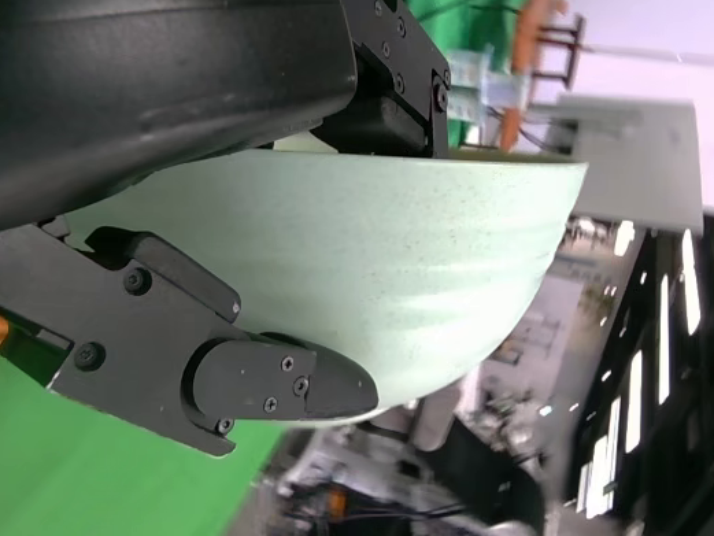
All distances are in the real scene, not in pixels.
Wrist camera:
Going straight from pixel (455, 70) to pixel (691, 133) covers 74 centimeters.
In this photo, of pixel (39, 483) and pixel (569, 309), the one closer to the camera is pixel (39, 483).
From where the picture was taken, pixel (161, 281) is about 9 centimeters away.
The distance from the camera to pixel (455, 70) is 78 centimeters.
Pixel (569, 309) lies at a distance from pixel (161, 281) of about 645 centimeters.
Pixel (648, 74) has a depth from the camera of 150 centimeters.
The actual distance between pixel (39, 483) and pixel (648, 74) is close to 170 centimeters.
